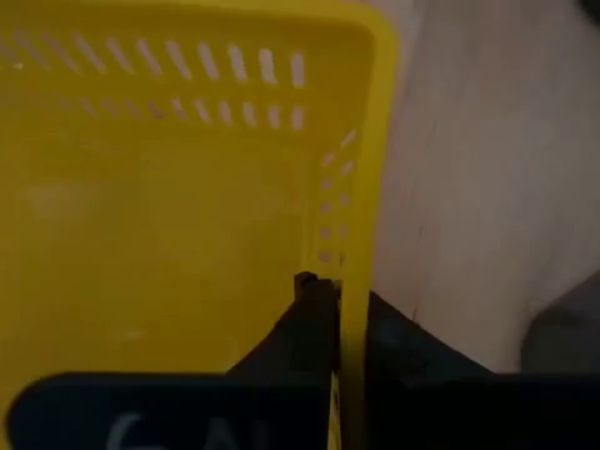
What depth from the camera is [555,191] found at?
0.508ft

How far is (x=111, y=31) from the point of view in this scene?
0.334 feet

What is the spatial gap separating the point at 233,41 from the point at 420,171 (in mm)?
85

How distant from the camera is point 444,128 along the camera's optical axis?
152mm

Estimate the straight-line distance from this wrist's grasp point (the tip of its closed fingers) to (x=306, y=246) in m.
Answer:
0.037

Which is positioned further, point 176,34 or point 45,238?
point 45,238

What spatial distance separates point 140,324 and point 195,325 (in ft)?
0.065

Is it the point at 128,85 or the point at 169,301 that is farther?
the point at 169,301

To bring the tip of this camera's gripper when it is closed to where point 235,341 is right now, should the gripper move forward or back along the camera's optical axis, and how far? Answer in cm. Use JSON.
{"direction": "forward", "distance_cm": 3.4}

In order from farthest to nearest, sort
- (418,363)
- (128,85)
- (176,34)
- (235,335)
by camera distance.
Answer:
(235,335) → (128,85) → (176,34) → (418,363)

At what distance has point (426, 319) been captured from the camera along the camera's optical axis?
0.479ft

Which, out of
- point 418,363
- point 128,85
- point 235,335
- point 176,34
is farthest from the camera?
point 235,335

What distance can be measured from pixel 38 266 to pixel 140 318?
0.040 metres

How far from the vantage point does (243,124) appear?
0.442 feet

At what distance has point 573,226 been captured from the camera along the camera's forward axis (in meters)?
0.154

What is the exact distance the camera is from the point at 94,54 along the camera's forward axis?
112 mm

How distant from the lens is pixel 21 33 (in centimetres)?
11.0

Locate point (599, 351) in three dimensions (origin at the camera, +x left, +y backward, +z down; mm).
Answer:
(-113, -150, 48)

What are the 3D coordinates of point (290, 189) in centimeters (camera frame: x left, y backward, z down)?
(0.3, -14.3, -1.3)

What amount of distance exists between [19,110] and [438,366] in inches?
6.10

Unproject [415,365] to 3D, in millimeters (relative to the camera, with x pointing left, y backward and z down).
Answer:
(-18, -62, 22)

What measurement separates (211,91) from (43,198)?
0.075m

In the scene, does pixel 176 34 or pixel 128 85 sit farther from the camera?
pixel 128 85

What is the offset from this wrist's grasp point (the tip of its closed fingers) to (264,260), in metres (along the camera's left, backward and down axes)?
(0.023, -0.034, -0.007)

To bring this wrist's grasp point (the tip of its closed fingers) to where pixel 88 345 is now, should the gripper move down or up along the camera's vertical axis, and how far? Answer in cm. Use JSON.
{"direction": "down", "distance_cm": 2.3}

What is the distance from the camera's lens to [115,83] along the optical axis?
12.3 cm

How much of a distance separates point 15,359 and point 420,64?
0.602ft
